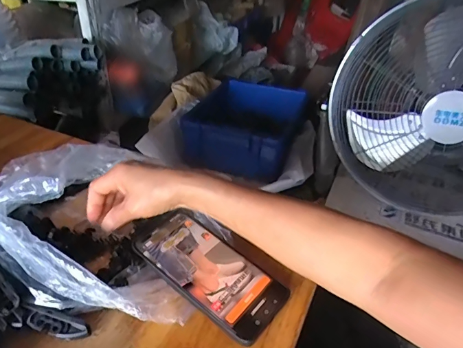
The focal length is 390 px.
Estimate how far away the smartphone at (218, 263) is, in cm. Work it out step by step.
Opposite edges: (152, 221), (270, 323)
Actual size across the line of sight ≈ 16.4 cm
Size in the image = sqrt((270 - 152)^2 + (323 - 221)^2) = 156 px
Depth = focal length * actual size / size in the image = 390 * 16.4 / 156 = 41.0 cm
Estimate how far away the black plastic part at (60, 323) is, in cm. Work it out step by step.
Opposite edges: (24, 312), (89, 334)
Actual size across the line of sight ≈ 6.3 cm
Size in the image = sqrt((89 - 24)^2 + (334 - 312)^2) = 69 px
Depth = focal length * actual size / size in the image = 390 * 6.3 / 69 = 35.6 cm
